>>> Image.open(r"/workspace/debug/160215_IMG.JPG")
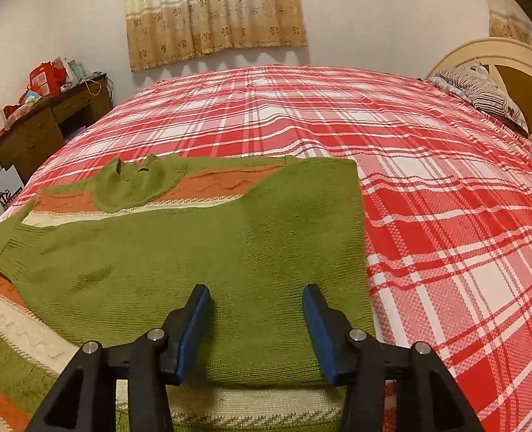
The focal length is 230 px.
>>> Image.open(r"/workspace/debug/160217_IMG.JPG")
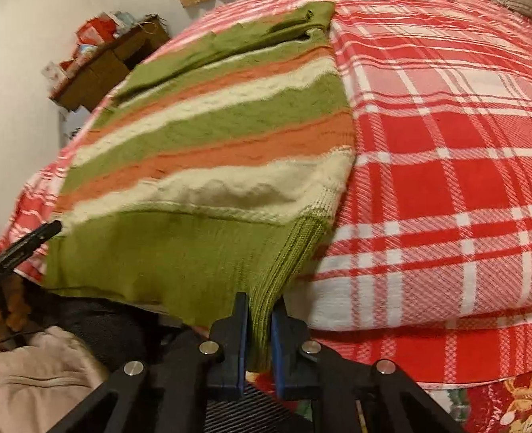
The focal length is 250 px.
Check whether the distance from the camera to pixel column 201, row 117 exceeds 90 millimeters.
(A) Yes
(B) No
(A) Yes
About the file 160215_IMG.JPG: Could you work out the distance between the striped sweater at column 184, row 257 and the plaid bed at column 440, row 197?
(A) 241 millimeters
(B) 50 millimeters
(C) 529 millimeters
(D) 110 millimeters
(A) 241 millimeters
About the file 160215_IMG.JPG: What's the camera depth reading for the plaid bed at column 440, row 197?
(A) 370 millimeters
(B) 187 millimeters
(B) 187 millimeters
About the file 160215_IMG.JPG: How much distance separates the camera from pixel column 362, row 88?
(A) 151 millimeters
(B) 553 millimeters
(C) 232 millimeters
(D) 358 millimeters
(B) 553 millimeters
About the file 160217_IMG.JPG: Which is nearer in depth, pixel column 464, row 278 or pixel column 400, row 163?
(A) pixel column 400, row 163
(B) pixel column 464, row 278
(B) pixel column 464, row 278
